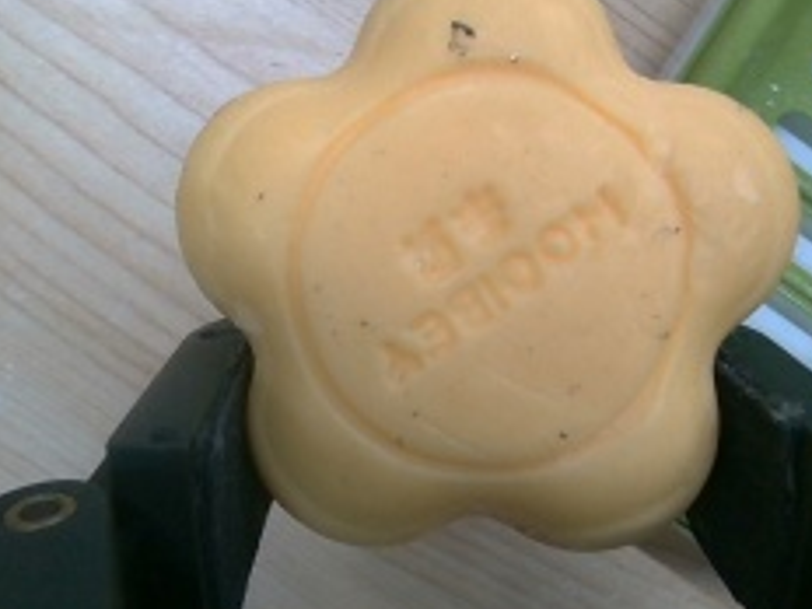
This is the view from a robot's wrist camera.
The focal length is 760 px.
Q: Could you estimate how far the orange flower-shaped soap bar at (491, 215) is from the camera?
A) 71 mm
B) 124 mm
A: A
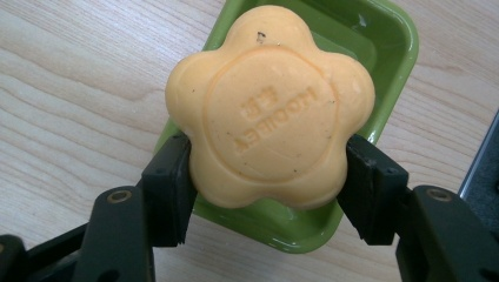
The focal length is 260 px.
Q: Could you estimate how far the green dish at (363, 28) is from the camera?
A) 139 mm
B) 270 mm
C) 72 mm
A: A
